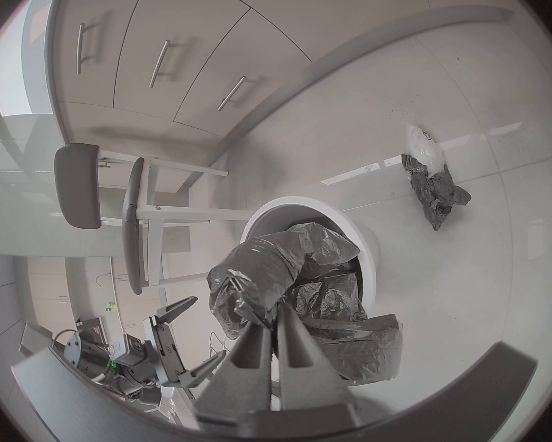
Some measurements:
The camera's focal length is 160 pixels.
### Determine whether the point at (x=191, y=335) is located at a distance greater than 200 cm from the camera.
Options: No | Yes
No

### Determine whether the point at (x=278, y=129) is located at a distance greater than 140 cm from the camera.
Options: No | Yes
No

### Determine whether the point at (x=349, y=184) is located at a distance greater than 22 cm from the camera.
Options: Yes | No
Yes

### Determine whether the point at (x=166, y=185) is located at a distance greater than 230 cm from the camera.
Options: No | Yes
No

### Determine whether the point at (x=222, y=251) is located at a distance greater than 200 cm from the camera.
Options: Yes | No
No

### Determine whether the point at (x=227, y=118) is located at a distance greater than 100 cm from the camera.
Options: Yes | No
No

